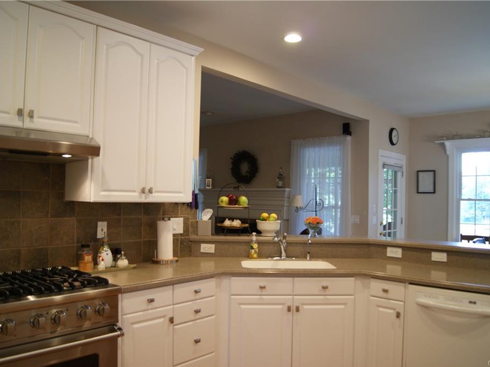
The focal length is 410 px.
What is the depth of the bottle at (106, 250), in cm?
281.2
